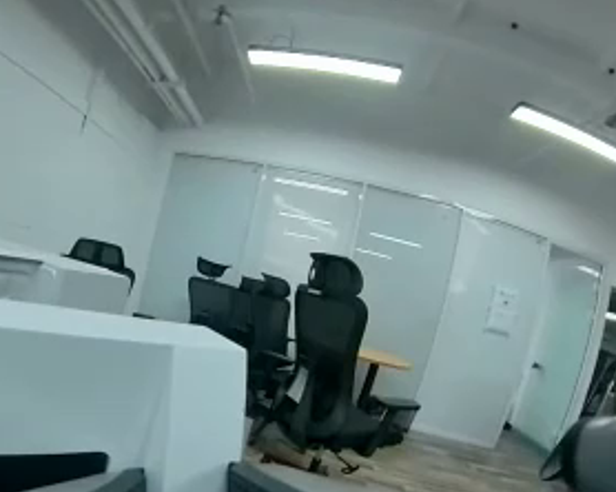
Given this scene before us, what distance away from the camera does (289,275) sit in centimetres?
356.7

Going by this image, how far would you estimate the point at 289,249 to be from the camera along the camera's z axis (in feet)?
11.845

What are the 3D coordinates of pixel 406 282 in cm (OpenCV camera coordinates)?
(101.6, 35.4, 362.9)

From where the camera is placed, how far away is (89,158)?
2.483m

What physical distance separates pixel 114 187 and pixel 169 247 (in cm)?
93.8

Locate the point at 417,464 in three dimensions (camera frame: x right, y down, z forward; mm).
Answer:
(1060, 1766, 2628)

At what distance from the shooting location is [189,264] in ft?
11.563

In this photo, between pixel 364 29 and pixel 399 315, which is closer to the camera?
pixel 364 29

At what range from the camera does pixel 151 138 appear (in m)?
3.547

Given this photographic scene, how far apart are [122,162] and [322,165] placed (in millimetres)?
2082

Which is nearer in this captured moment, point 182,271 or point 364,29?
point 364,29

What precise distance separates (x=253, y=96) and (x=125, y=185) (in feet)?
5.562

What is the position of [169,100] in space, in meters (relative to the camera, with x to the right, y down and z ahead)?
(-1.293, -1.536, 3.176)

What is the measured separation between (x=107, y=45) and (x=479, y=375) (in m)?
4.851

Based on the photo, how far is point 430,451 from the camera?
3102 mm

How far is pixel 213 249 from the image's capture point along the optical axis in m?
3.567

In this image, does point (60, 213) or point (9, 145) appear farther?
point (60, 213)

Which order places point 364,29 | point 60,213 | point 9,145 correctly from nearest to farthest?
point 9,145
point 60,213
point 364,29

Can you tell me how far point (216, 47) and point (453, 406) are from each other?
4.585 meters

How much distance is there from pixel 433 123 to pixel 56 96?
3.709 meters

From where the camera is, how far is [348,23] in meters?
2.899

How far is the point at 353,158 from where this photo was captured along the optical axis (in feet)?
12.478

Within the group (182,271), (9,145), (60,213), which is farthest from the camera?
(182,271)
